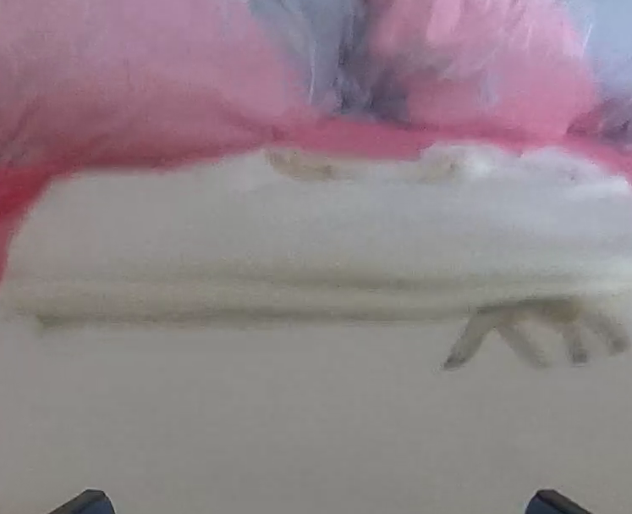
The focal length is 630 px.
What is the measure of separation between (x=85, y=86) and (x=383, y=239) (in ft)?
0.914

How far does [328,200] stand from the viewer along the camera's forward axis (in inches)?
14.83

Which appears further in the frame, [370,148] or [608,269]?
[370,148]

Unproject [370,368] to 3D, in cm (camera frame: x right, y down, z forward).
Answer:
(2.2, 4.5, 25.1)

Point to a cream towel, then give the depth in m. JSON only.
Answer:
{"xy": [315, 414], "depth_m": 0.223}

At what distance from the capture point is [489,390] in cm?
24.1

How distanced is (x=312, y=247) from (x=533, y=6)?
378 millimetres

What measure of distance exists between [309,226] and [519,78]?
1.135ft

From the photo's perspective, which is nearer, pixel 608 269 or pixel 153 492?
pixel 153 492

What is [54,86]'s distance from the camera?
0.447 metres

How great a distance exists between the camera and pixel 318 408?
227mm

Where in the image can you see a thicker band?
(357,245)

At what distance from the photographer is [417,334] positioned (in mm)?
278

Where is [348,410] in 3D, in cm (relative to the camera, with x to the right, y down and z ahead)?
(1.2, 5.6, 22.7)

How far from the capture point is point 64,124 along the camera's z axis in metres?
0.465

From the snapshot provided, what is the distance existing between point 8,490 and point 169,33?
394 mm

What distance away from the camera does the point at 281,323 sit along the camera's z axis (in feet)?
0.920

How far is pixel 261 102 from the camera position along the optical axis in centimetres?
54.2

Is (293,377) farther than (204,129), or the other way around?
(204,129)
